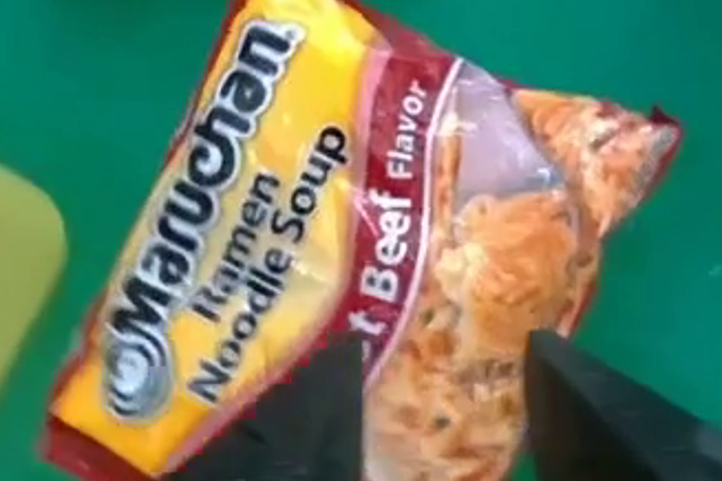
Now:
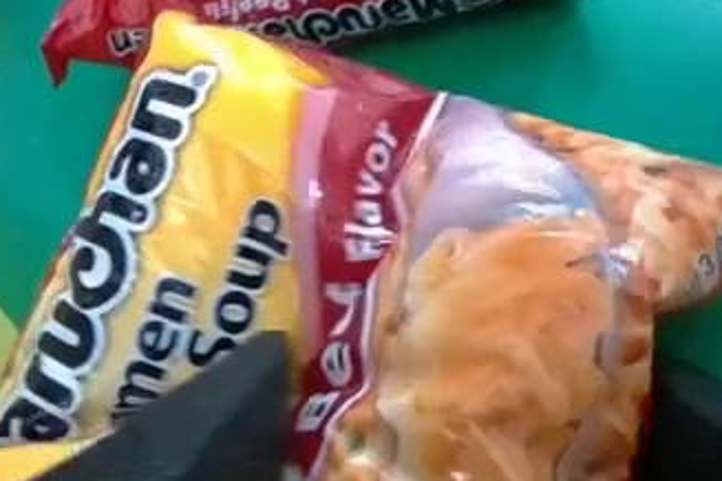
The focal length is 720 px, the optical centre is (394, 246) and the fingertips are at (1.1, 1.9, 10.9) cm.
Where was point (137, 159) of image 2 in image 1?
[243, 86]
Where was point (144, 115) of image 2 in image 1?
[248, 54]
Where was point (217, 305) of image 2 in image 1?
[292, 195]
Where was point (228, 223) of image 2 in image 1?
[306, 139]
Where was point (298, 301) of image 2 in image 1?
[349, 199]
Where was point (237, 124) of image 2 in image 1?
[318, 70]
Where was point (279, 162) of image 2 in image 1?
[346, 100]
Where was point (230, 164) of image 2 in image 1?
[311, 98]
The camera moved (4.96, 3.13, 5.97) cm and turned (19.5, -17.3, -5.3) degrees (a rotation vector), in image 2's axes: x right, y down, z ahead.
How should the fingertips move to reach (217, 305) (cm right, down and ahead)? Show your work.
Same point in image 1: (292, 195)
Lens distortion: small
With the camera's turn undone = (292, 195) rotated by (-19.5, 17.3, 5.3) degrees = (507, 448)
Disparity in x = 507 − 217 = 290 px
Pixels from centre = 507 − 394 = 113 px
Depth = (focal length × move right − pixels from centre × move ahead) / disparity = (720 × 4.96 − 113 × 5.97) / 290 = (3571.2 − 674.61) / 290 = 2896.59 / 290 = 10.0 cm
Right of the camera = (x − centre x) × depth / focal length = (217 − 394) × 10.0 / 720 = -2.5 cm
Down from the camera = (y − centre y) × depth / focal length = (305 − 246) × 10.0 / 720 = 0.8 cm
Offset = (right, down, depth) − fingertips = (-2.5, 0.8, 10.0) − (1.1, 1.9, 10.9) = (-3.6, -1.1, -0.9) cm
If I closed now, would that point be between the fingertips? maybe
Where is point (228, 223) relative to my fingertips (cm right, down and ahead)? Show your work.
Same point in image 1: (306, 139)
Lens distortion: small
With the camera's turn undone = (306, 139) rotated by (-19.5, 17.3, 5.3) degrees = (526, 391)
Disparity in x = 526 − 228 = 298 px
Pixels from centre = 526 − 394 = 132 px
Depth = (focal length × move right − pixels from centre × move ahead) / disparity = (720 × 4.96 − 132 × 5.97) / 298 = (3571.2 − 788.04) / 298 = 2783.16 / 298 = 9.3 cm
Right of the camera = (x − centre x) × depth / focal length = (228 − 394) × 9.3 / 720 = -2.1 cm
Down from the camera = (y − centre y) × depth / focal length = (223 − 246) × 9.3 / 720 = -0.3 cm
Offset = (right, down, depth) − fingertips = (-2.1, -0.3, 9.3) − (1.1, 1.9, 10.9) = (-3.2, -2.2, -1.6) cm
If I closed now, would that point be between the fingertips? no
